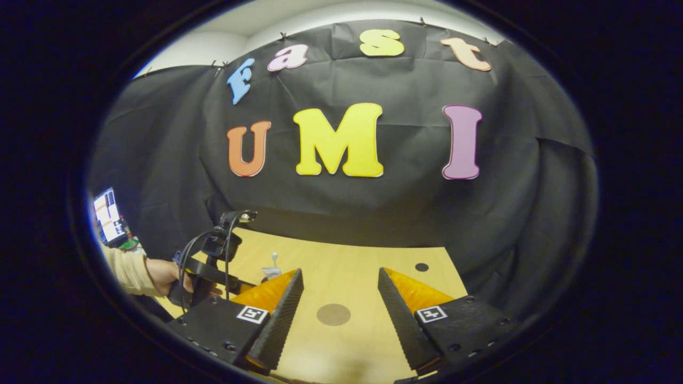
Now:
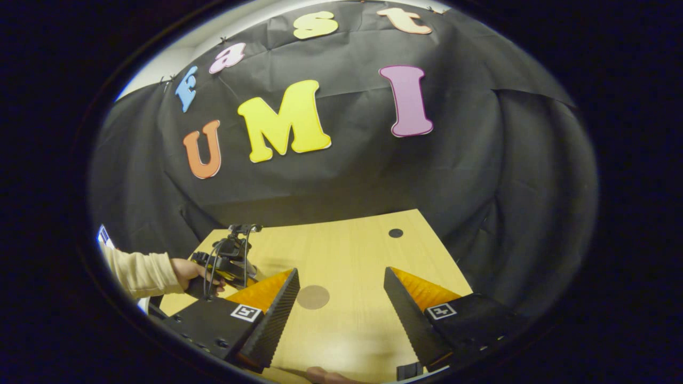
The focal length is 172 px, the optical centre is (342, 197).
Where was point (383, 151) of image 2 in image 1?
[429, 190]
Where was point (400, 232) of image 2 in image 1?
[426, 267]
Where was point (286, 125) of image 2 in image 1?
[341, 144]
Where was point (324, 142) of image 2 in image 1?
[376, 170]
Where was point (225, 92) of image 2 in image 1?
[282, 94]
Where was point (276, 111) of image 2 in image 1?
[334, 128]
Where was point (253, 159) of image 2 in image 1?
[299, 170]
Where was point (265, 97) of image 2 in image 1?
[325, 111]
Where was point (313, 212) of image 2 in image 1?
[347, 234]
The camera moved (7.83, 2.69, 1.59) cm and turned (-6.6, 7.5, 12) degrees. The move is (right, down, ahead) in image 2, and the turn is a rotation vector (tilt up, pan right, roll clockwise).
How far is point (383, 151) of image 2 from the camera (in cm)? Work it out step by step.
In image 1: (429, 190)
Lens distortion: too large to triangulate
Depth by eye: about 58.9 cm
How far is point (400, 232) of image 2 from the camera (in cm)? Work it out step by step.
In image 1: (426, 267)
Lens distortion: too large to triangulate
Depth by eye: about 59.6 cm
